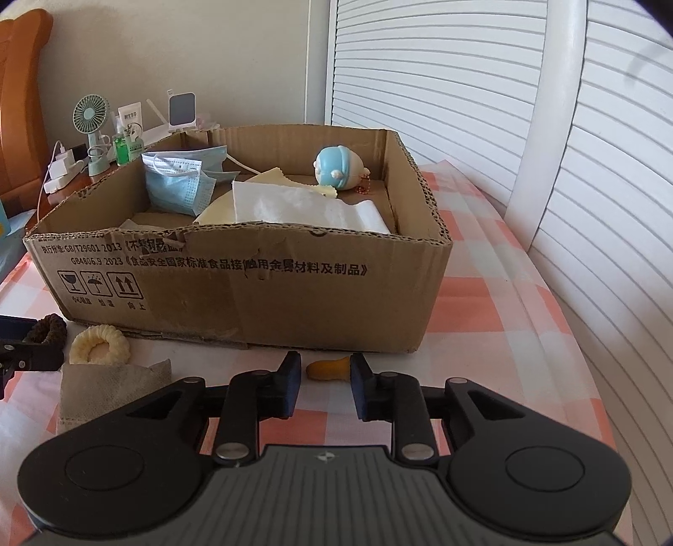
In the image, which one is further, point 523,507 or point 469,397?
point 469,397

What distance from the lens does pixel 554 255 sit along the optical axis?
0.905ft

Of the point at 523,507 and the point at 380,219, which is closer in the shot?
the point at 523,507

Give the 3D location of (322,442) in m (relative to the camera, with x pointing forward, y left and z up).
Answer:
(0.138, 0.002, -0.073)

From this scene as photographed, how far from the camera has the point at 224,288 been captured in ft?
0.475

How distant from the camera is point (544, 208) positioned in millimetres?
272

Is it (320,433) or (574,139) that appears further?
(574,139)

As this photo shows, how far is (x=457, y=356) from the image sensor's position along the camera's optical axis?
0.172 metres

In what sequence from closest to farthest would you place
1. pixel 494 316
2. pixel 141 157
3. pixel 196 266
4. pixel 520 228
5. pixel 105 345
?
pixel 196 266 < pixel 105 345 < pixel 494 316 < pixel 141 157 < pixel 520 228

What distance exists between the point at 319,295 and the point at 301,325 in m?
0.023

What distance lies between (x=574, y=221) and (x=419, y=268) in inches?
9.69

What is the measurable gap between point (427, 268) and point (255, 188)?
0.137 metres

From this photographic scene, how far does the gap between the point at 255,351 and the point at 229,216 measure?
0.397 ft

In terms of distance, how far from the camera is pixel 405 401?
79 mm

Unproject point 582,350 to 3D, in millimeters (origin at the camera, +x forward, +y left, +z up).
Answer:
(251, -278, -67)

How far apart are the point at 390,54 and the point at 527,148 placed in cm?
41.5

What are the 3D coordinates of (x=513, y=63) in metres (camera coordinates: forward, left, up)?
(0.267, -0.239, 0.288)

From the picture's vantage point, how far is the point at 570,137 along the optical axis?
21.3cm

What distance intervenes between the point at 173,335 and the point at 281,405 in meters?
0.117

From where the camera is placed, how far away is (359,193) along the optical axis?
307mm

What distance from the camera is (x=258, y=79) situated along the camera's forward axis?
2.548 feet

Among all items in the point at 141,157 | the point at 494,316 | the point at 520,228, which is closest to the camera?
the point at 494,316

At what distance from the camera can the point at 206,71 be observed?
0.704 m
